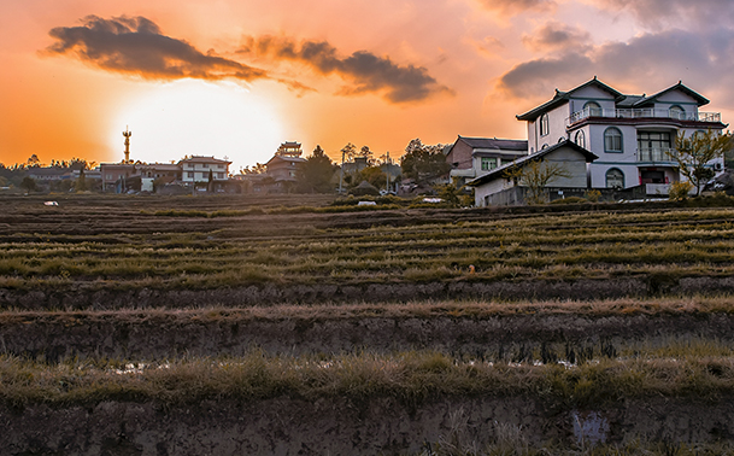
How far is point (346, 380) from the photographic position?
9.27 m

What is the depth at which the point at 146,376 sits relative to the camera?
955cm

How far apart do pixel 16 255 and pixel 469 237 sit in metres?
20.1

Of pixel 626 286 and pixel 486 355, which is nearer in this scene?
pixel 486 355

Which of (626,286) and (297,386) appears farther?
(626,286)

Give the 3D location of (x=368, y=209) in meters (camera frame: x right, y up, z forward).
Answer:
(0.08, 1.38, 46.23)

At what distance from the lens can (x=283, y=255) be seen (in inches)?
988

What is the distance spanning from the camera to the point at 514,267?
21.5m

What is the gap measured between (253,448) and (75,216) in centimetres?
4365

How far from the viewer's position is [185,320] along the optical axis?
14.7 metres

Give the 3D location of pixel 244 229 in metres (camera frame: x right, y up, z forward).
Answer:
(-7.24, -0.13, 35.78)

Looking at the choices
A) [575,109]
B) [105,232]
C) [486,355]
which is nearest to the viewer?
[486,355]

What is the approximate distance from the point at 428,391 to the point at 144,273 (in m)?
15.7

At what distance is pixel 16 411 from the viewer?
874 cm

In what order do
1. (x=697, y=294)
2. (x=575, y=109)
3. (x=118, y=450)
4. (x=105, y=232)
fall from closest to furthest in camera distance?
(x=118, y=450) → (x=697, y=294) → (x=105, y=232) → (x=575, y=109)

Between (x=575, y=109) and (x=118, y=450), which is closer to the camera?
(x=118, y=450)

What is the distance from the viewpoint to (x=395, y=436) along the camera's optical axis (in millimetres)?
8964

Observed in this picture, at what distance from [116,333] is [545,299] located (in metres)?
11.9

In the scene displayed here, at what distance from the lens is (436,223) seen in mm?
35964

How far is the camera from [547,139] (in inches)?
2236

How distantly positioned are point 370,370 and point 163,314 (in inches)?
303

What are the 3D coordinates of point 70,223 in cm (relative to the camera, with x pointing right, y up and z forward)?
(-2019, 26, 4127)

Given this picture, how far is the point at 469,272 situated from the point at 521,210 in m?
19.9
